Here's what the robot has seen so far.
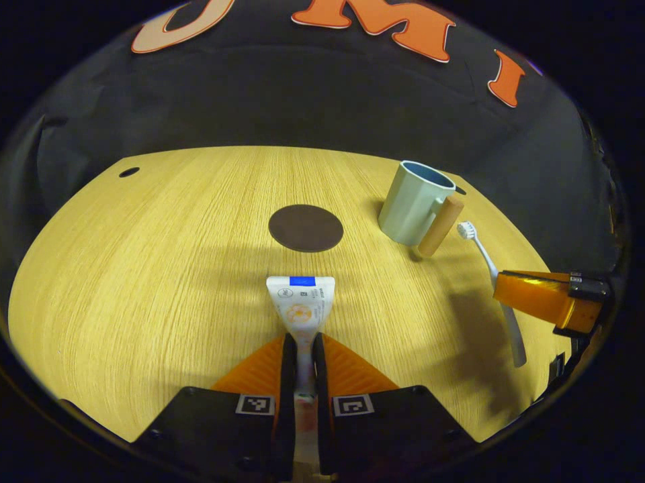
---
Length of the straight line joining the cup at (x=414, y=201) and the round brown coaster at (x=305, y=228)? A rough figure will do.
14 cm
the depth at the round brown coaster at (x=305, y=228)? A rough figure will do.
27 cm
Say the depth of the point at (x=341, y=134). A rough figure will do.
46 cm
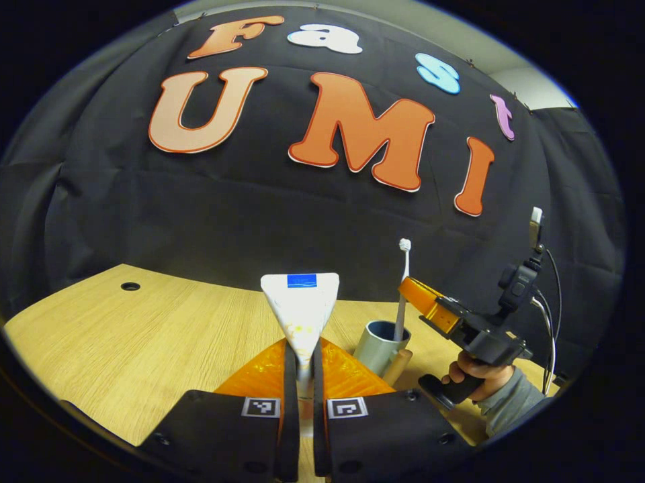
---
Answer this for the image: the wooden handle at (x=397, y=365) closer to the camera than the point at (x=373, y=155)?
Yes
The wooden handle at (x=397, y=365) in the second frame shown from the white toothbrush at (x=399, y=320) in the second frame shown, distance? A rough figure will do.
8 cm
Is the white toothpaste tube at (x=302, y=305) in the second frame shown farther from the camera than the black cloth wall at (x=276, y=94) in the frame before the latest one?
No
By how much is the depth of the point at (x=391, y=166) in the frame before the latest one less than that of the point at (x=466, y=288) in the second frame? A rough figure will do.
13 cm
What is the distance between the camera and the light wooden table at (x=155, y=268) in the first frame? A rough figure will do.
18 cm
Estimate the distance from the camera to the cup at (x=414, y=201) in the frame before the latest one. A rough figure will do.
23 cm
